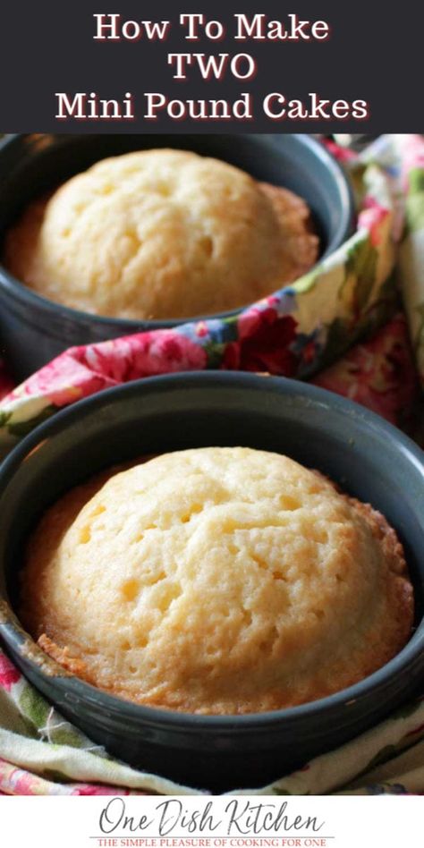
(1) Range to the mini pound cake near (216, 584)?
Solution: approx. 0.486 m
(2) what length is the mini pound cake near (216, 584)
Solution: approx. 0.108 m
